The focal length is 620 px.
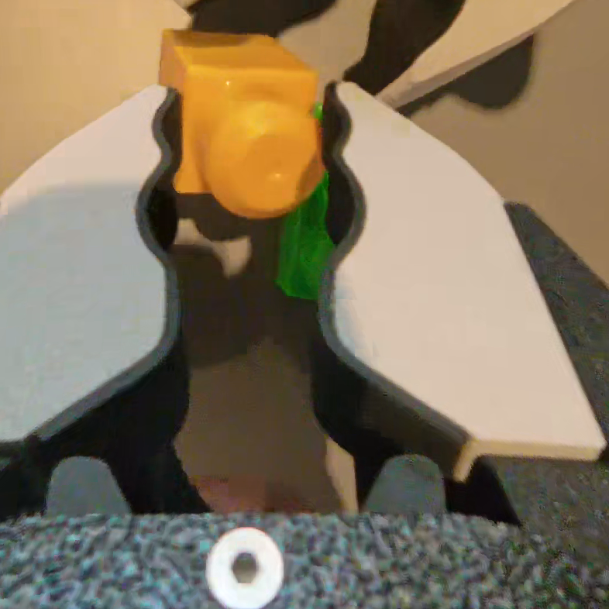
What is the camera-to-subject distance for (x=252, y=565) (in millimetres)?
58

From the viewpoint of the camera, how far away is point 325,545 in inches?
2.25

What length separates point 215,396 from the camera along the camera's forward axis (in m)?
0.23

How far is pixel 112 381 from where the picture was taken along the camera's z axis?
70mm

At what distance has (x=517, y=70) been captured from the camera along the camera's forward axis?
227 millimetres

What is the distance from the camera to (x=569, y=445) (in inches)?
2.74

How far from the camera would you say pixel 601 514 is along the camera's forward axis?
0.07 m

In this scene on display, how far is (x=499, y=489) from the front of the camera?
0.219 feet
